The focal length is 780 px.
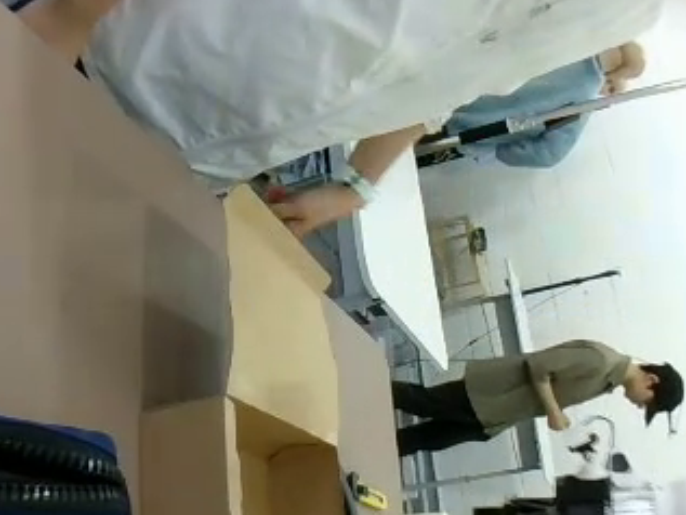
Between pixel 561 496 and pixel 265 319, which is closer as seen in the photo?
pixel 265 319

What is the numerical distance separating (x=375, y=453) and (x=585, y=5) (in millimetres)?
752

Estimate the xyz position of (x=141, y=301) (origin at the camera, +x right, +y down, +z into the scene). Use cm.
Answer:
(-17.8, 3.7, 68.0)

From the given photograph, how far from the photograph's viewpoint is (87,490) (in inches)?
15.91

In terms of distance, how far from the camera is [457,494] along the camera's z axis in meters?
4.118

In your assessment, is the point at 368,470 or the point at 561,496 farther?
the point at 368,470

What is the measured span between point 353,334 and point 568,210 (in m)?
3.637

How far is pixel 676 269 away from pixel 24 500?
4.337 m

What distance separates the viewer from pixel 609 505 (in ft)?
2.715

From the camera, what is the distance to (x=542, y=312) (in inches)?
172.73

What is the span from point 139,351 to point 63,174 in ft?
0.541

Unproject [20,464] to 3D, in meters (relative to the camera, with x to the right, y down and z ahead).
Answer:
(-0.164, 0.102, 0.365)

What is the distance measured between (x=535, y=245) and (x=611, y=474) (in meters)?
3.829

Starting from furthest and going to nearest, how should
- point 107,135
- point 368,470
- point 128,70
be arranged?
point 368,470 → point 128,70 → point 107,135

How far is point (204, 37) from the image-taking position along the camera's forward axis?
2.408 ft

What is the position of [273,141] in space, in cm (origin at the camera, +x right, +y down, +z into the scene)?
(-7.3, -12.5, 83.5)

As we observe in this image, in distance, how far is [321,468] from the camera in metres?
0.802

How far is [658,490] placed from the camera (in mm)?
842

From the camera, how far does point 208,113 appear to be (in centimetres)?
80.3

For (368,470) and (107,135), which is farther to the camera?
(368,470)

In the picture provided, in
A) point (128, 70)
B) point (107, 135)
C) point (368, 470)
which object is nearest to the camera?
point (107, 135)

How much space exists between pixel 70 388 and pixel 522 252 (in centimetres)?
423.4

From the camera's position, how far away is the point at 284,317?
2.463 ft
